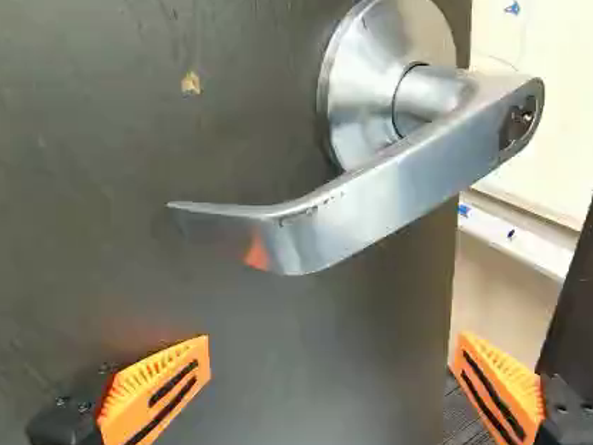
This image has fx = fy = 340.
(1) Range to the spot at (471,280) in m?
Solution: 0.900 metres.
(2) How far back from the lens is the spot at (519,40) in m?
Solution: 0.491 metres.
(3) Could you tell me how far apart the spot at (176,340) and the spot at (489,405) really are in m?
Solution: 0.143 metres.
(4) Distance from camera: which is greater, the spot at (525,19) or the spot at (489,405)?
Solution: The spot at (525,19).
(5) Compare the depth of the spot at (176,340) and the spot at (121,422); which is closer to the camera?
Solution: The spot at (121,422).
